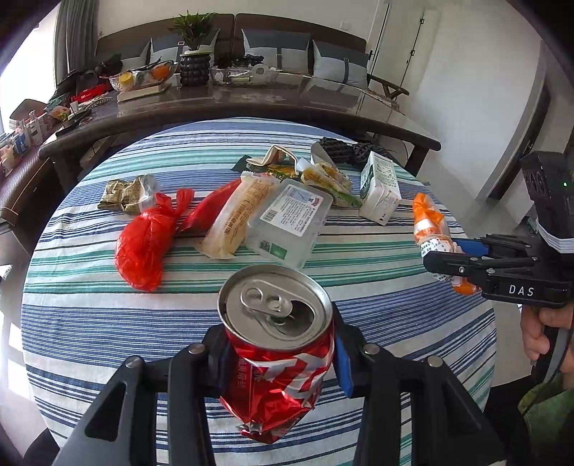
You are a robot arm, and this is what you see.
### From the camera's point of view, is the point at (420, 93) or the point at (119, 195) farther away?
Farther: the point at (420, 93)

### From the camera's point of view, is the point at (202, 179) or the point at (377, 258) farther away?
Farther: the point at (202, 179)

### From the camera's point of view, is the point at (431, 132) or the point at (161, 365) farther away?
Farther: the point at (431, 132)

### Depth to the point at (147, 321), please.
Roughly 14.3 cm.

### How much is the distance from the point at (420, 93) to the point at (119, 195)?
Roughly 313.0 cm in a straight line.

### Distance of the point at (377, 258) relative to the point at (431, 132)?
Estimated: 275.9 cm.

